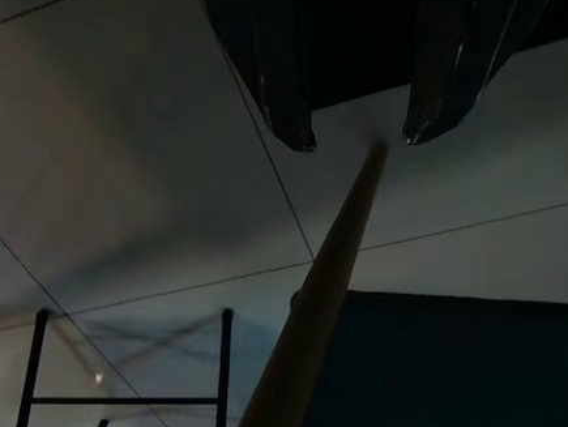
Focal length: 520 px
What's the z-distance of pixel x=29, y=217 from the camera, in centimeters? 93.9 cm.
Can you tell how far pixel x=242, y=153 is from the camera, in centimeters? 84.6 cm.
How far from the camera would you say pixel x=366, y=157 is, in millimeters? 829 mm.
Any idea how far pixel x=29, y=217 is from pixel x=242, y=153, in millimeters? 408 mm.
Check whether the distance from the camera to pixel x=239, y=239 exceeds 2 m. No.
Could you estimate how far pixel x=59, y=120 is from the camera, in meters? 0.846 m.
